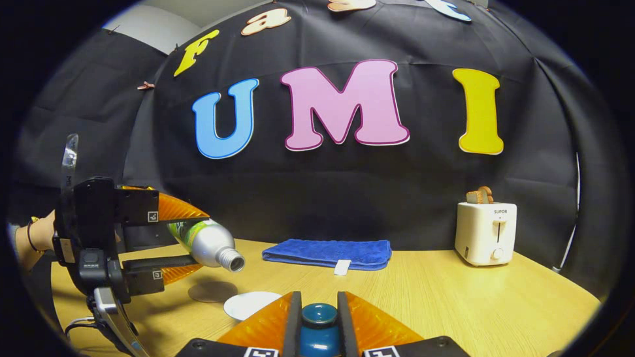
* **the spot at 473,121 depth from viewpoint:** 0.430m
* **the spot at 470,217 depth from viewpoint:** 0.396m
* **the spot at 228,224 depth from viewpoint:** 0.749m
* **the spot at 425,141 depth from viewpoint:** 0.499m
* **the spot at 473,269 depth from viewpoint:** 0.331m
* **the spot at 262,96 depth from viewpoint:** 0.648m
